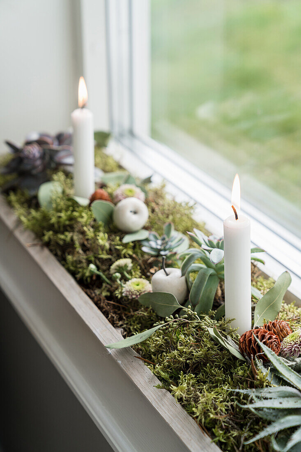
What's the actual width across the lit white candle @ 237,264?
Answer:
~20 mm
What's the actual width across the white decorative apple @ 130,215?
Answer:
~38 mm
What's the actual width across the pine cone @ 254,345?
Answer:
~33 mm
